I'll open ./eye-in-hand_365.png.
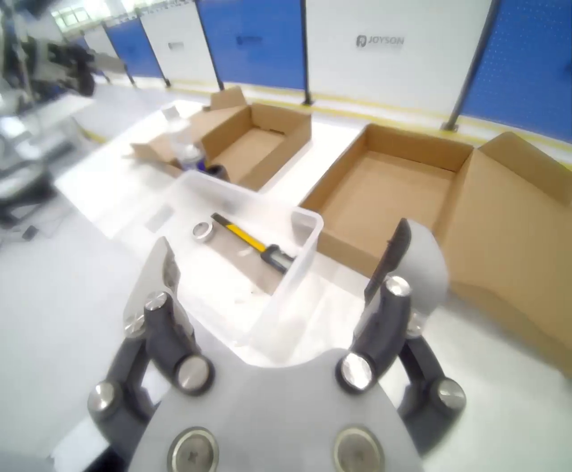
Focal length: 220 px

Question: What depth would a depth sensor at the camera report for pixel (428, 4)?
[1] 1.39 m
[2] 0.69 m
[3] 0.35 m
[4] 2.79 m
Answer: 1

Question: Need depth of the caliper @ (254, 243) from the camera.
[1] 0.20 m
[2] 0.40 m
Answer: 2

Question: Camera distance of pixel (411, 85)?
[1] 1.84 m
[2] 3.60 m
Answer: 1

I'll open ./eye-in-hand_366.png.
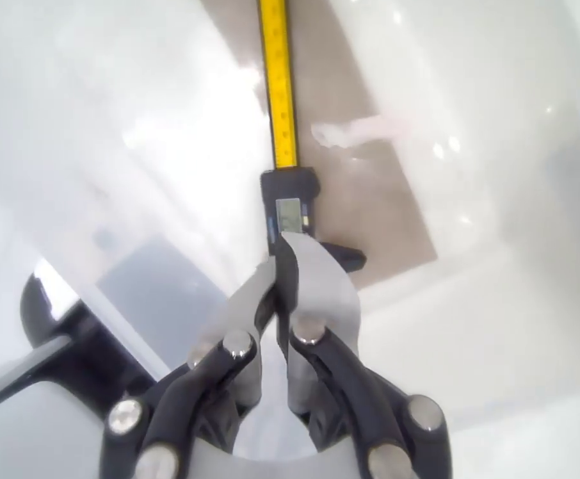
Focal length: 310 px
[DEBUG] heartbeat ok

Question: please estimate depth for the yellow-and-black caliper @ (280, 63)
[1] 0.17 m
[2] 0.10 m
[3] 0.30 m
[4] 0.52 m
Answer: 1

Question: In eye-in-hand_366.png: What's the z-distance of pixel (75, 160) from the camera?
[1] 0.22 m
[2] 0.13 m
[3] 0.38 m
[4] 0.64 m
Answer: 1

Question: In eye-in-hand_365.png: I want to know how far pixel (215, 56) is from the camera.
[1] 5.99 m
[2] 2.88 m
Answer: 2

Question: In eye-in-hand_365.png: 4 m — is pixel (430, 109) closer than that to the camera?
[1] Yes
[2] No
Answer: 1

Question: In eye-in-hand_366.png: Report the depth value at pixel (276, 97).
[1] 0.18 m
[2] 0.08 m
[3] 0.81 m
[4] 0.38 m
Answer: 1

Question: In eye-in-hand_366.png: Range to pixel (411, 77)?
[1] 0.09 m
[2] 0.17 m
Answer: 2

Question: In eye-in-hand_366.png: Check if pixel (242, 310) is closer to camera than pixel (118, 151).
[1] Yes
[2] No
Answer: 1

